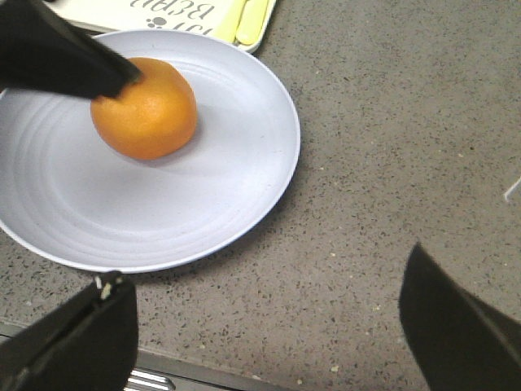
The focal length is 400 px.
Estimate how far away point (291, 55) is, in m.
0.39
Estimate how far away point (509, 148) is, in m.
0.34
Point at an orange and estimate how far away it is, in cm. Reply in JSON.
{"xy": [147, 114], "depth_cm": 26.7}
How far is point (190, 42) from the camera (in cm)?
35.2
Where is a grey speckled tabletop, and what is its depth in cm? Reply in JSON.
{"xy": [391, 163], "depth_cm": 32.5}
